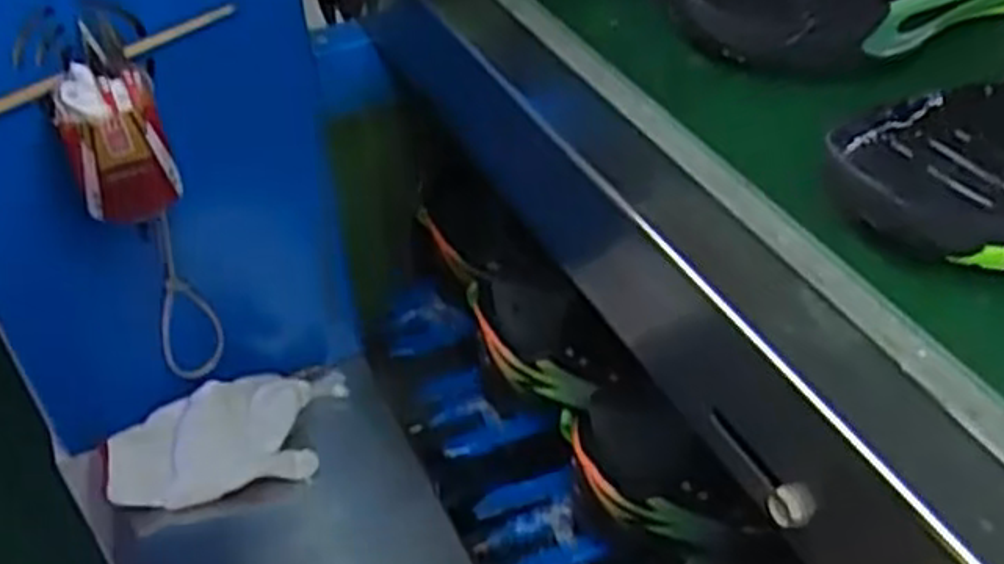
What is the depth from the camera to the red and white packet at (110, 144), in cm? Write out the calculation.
Edges: (80, 62), (129, 225)
Real span parallel to the image plane: about 11.3 cm
Span in the image = sqrt((129 - 80)^2 + (225 - 62)^2) = 170 px
Focal length: about 1030 px
Distance = focal length * real span / span in the image = 1030 * 11.3 / 170 = 68.5 cm
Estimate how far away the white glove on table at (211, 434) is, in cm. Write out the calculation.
Edges: (105, 452), (346, 393)
Real span parallel to the image plane: about 20.7 cm
Span in the image = sqrt((346 - 105)^2 + (452 - 393)^2) = 248 px
Distance = focal length * real span / span in the image = 1030 * 20.7 / 248 = 86.0 cm
